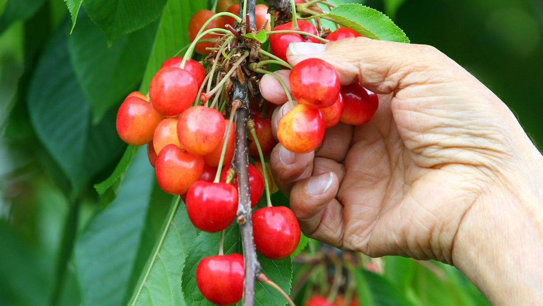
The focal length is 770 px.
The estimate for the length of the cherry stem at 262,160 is 39 mm.
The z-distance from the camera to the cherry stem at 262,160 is 341 mm.
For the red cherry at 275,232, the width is 22 mm.
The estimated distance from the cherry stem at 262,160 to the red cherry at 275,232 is 36 mm.
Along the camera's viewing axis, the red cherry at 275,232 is 322 mm out.
